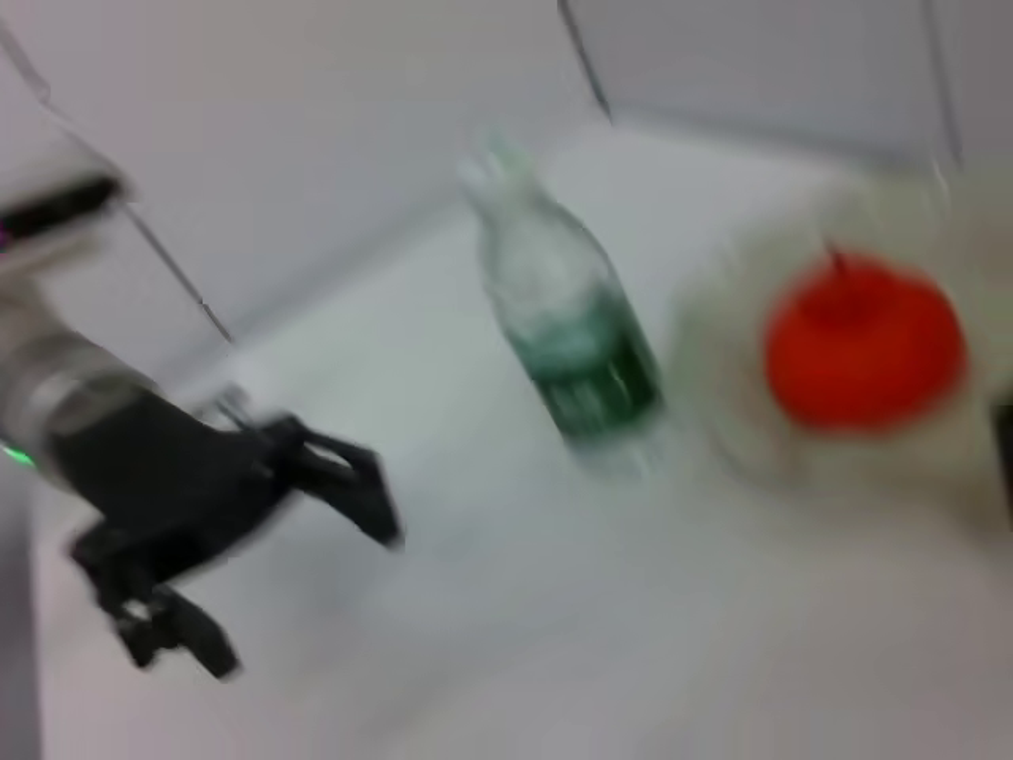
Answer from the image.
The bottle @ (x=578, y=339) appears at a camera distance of 43.8 centimetres.
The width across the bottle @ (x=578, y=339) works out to 6.0 centimetres.
